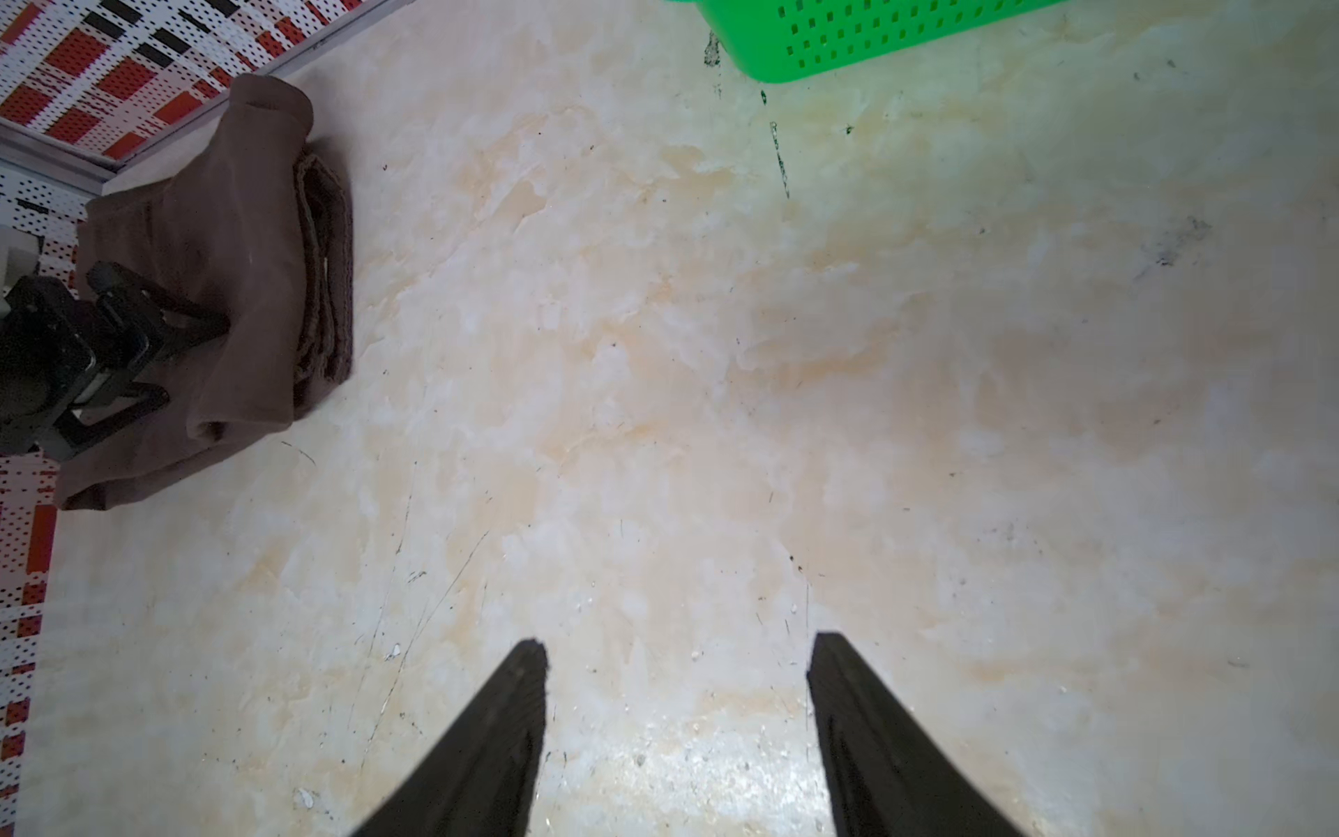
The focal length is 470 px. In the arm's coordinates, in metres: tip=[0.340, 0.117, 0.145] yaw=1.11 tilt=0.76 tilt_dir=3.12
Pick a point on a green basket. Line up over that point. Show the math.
Green basket: at (788, 39)
Where the gripper would land: (783, 592)
Error right in the picture: about 0.019 m
Error up in the picture: about 0.226 m
Picture right, in the arm's axes = (cos(yaw), sin(yaw)) = (cos(1.11), sin(1.11)) = (0.445, 0.896)
Picture up, in the arm's axes = (-sin(yaw), cos(yaw)) = (-0.896, 0.445)
Move = error right * picture right + error up * picture up = 0.019 * (0.445, 0.896) + 0.226 * (-0.896, 0.445) = (-0.194, 0.118) m
Goal = tip + move = (0.340, 0.117) + (-0.194, 0.118) = (0.146, 0.235) m
Length of the move = sqrt((-0.194)^2 + 0.118^2) = 0.227 m
Lined up before the move (within 0.02 m)? 0.227 >= 0.02, so no
